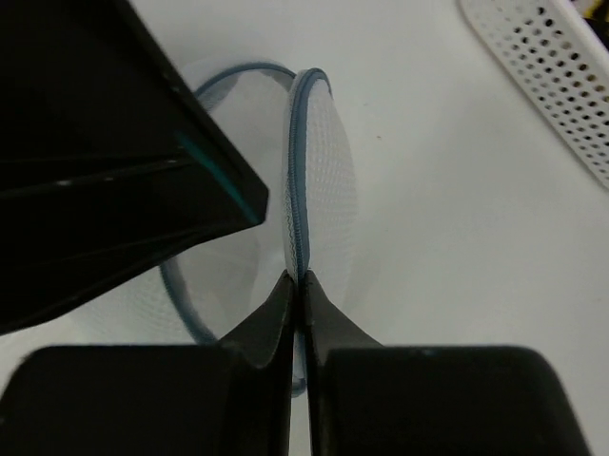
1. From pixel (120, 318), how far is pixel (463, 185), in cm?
Approx. 29.2 centimeters
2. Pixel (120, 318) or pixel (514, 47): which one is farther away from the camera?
Pixel (514, 47)
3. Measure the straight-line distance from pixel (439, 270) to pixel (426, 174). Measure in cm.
Approx. 8.2 centimeters
